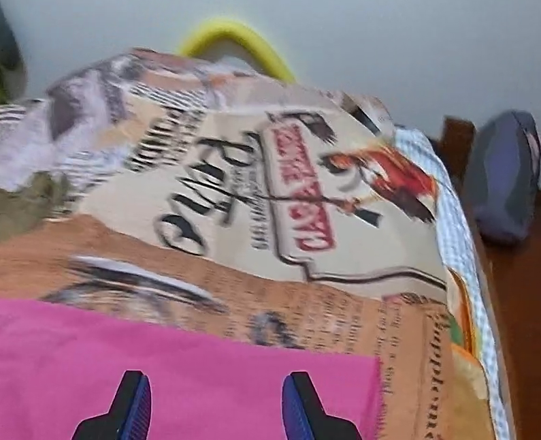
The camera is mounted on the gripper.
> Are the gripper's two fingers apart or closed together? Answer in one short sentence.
The two fingers are apart, with a wide gap between them.
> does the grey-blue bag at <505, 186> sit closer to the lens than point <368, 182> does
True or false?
false
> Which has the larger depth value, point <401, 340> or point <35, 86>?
point <35, 86>
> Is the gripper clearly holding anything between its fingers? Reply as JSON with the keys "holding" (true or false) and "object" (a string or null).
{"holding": false, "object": null}
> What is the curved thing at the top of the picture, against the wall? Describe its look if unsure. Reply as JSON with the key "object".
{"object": "yellow arch-shaped object"}
